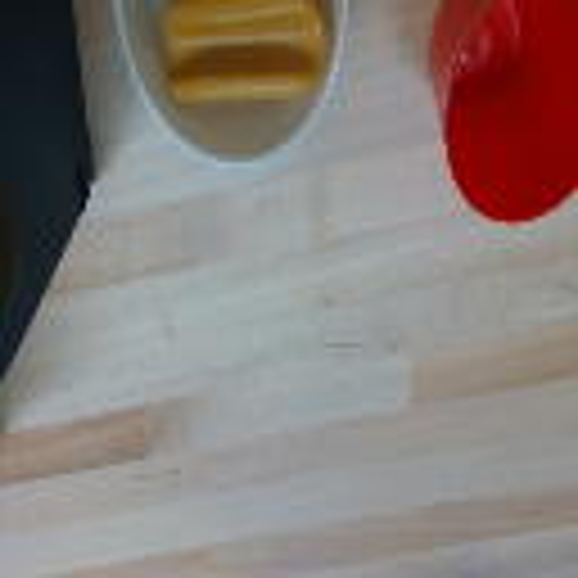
Q1. Estimate the real-world distance between the spot at x=453, y=33 and the spot at x=331, y=228. Measure in centimetres.
A1. Looks like 11.7 centimeters.

Q2. Is distance camera to the spot at x=119, y=480 smaller than 70 centimeters?
A2. yep

Q3. Is the spot at x=196, y=29 more distant from the camera than 14 centimeters?
A3. yep

Q4. Range to the spot at x=345, y=160? Measure in centimetres.
A4. Close to 33.8 centimeters.

Q5. 10 centimeters — is the spot at x=453, y=33 closer than that to the camera?
A5. nope

Q6. The spot at x=110, y=498 vs the spot at x=331, y=228: how much deeper into the scene is the first? Measure in centimetres.
A6. By about 6.8 centimeters.

